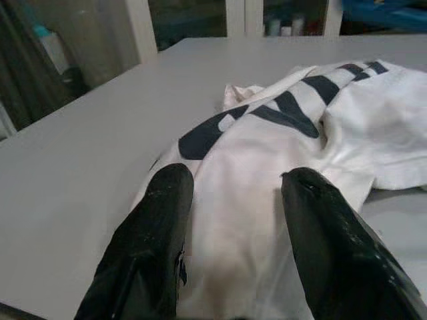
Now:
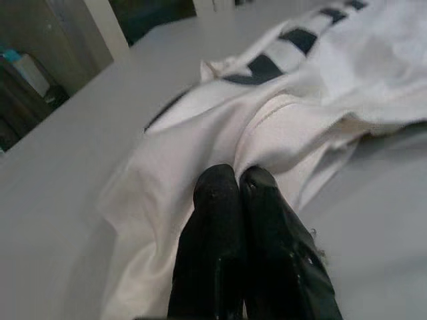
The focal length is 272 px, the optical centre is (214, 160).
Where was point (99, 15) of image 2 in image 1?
[135, 14]
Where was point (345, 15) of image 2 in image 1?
[367, 76]
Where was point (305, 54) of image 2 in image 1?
[327, 103]
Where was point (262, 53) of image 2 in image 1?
[287, 91]
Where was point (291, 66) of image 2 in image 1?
[312, 110]
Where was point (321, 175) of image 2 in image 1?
hidden
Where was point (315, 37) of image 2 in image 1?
[338, 88]
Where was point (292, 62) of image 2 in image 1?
[313, 107]
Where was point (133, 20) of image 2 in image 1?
[166, 26]
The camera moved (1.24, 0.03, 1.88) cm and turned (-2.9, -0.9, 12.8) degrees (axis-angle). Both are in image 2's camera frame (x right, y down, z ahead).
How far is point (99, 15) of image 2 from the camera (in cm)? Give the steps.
Match in image 1: (135, 14)
Lens distortion: small
With the camera's turn undone = (135, 14) rotated by (2.9, 0.9, -12.8) degrees = (105, 18)
Disparity in x = 105 − 99 = 6 px, too small to triangulate
Depth by eye ≈ 81.2 cm
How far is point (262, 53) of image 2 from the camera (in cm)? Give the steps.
Match in image 1: (287, 91)
Lens distortion: small
With the camera's turn undone = (287, 91) rotated by (2.9, 0.9, -12.8) degrees = (274, 61)
Disparity in x = 274 − 262 = 12 px
Pixels from centre = 274 − 214 = 60 px
Depth = (focal length × move right − pixels from centre × move ahead) ÷ disparity = (272 × 1.24 − 60 × 1.88) ÷ 12 = (337.28 − 112.8) ÷ 12 = 224.48 ÷ 12 = 18.7 cm
